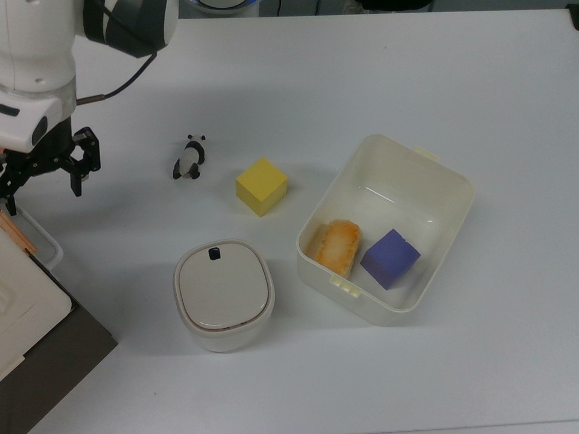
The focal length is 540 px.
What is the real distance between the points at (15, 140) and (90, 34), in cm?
14.5
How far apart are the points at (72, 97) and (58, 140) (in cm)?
5.9
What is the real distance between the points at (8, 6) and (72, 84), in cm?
11.5
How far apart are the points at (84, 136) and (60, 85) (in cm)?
13.6
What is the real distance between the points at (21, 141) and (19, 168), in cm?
12.8
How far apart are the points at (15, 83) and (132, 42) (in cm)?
12.7
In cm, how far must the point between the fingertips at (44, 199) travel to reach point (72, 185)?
4.2
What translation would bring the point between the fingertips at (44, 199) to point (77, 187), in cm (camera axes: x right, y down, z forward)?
4.3, -1.7, 0.5
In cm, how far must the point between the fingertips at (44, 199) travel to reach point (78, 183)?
5.1
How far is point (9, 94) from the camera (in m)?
0.550
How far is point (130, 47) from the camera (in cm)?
58.8
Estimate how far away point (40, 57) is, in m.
0.521
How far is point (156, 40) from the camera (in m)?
0.588
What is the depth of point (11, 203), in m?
0.692
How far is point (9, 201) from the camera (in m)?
0.688
